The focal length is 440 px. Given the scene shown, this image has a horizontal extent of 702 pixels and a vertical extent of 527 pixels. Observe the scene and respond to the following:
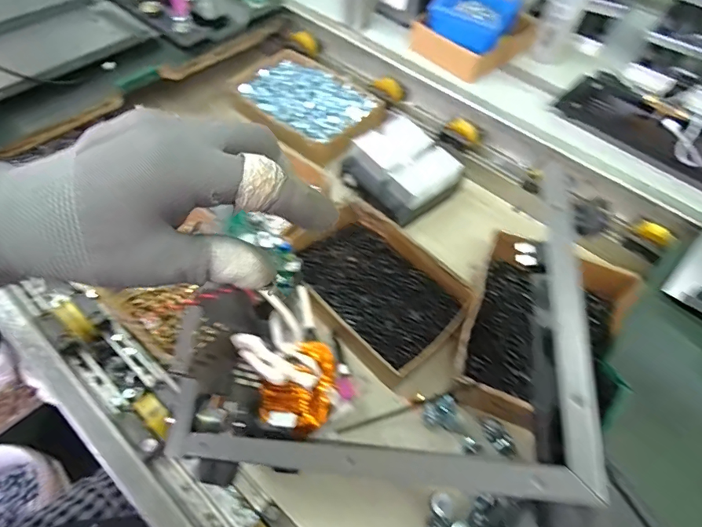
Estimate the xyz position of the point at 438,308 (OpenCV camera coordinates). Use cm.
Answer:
(10.6, 5.4, 52.6)

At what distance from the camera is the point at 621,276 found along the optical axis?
1.744ft

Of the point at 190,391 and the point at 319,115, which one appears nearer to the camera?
the point at 190,391

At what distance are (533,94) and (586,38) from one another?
0.232 metres

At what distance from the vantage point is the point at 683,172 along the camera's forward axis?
0.587m

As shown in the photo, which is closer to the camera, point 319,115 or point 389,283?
point 389,283

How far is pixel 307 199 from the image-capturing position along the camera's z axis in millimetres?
208

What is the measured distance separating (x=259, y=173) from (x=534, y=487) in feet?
0.696

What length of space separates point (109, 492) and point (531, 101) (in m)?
0.754

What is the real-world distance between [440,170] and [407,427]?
13.16 inches

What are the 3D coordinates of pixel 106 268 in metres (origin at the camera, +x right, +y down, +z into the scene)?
(-0.100, 0.002, 0.177)

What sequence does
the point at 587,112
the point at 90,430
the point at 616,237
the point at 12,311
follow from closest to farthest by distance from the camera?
the point at 90,430 → the point at 12,311 → the point at 616,237 → the point at 587,112

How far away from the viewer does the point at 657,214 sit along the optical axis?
1.855 feet

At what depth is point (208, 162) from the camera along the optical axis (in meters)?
0.185

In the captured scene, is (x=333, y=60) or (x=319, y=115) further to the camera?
(x=333, y=60)

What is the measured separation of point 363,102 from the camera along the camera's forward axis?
0.692m

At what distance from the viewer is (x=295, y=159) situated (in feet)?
1.934

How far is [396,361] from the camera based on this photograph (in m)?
0.485

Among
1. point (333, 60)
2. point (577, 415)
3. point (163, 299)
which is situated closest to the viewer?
point (577, 415)

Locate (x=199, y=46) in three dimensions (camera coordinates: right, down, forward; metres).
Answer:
(-0.237, -0.339, 0.682)

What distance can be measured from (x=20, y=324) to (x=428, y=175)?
1.586ft

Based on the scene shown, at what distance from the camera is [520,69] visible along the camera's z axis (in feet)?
2.272

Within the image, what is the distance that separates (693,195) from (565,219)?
16.50 inches
